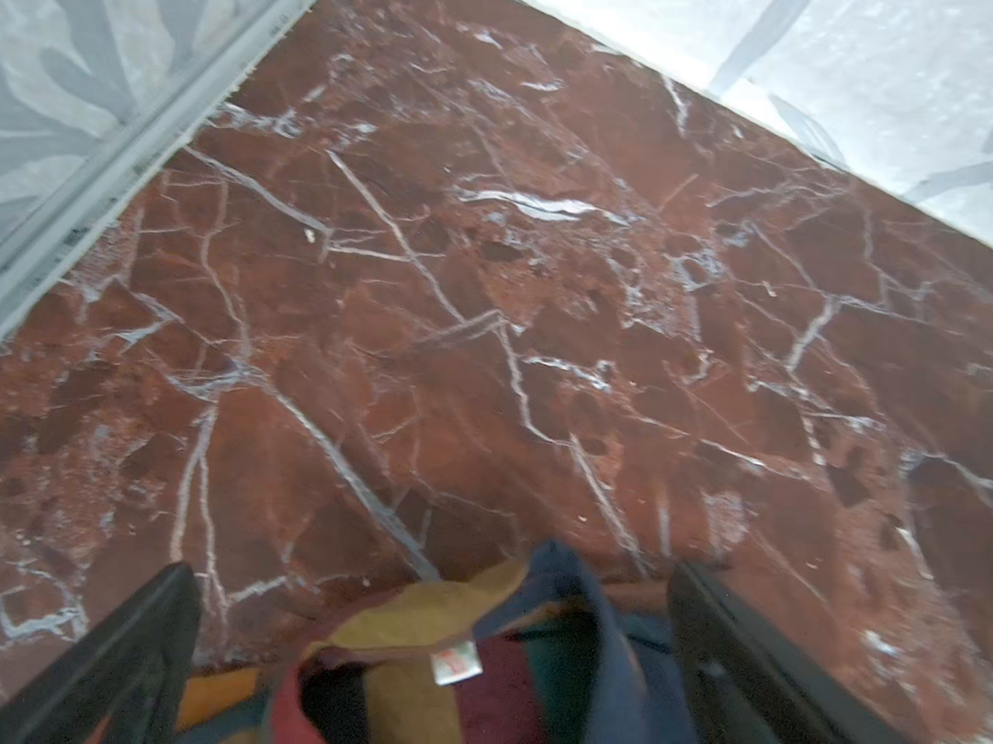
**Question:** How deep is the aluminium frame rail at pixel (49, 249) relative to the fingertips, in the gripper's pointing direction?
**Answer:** 19.9 cm

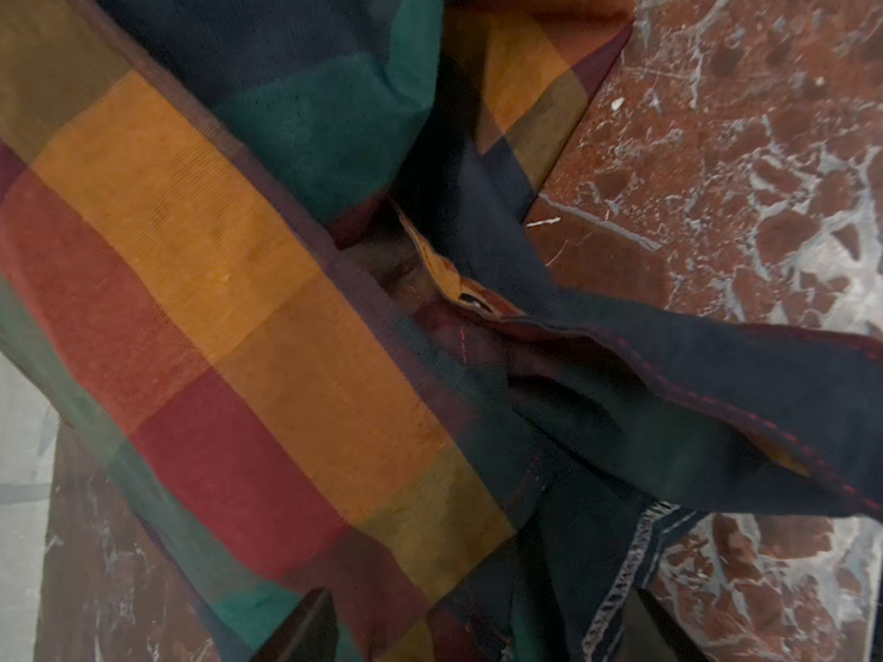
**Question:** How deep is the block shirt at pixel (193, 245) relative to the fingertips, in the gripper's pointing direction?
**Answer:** 4.2 cm

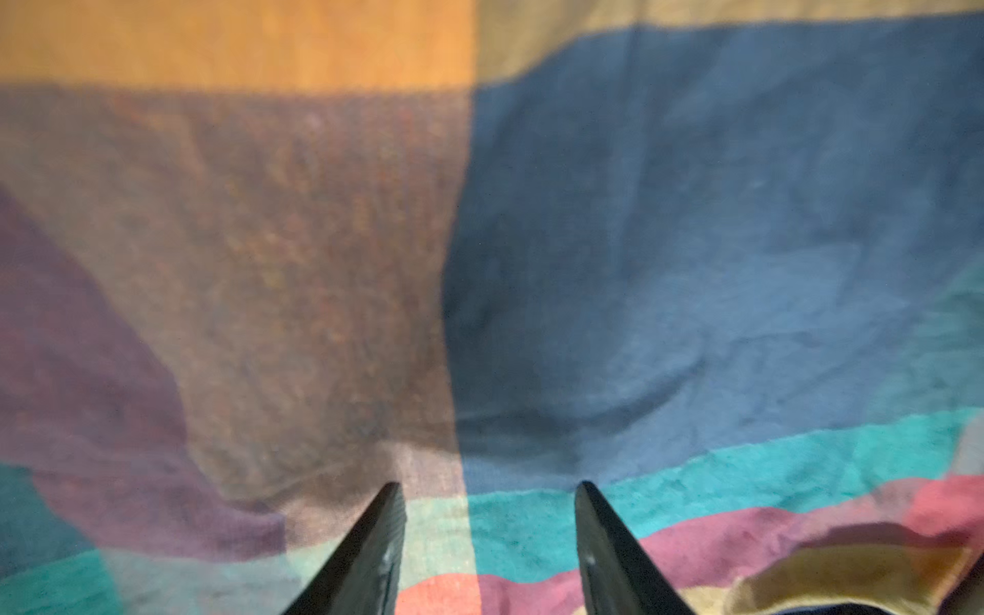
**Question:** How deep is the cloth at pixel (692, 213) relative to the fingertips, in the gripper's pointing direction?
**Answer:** 1.0 cm

